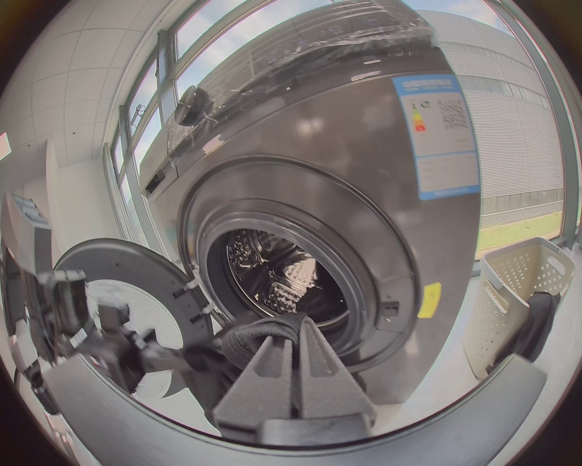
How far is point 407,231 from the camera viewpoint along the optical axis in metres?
0.126

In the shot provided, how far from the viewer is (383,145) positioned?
109mm

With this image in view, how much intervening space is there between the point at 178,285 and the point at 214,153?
0.288 metres

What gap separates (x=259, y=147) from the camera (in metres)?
0.153

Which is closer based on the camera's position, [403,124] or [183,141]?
[403,124]

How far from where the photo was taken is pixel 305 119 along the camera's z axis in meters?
0.125

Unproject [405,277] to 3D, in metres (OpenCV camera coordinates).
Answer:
(0.126, 0.050, 0.148)

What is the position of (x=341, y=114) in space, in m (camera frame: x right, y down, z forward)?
(0.042, -0.101, 0.112)

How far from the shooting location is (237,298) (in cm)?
37.6

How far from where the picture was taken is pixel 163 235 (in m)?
0.323

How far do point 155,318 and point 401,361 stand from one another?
0.494m

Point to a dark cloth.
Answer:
(536,328)

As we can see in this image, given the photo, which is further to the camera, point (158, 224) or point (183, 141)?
point (158, 224)

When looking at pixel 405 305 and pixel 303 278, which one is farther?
pixel 303 278

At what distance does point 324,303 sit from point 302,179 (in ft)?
1.269

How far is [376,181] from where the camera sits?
4.86 inches

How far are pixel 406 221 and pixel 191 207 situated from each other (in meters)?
0.312

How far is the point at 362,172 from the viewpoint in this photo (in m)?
0.125
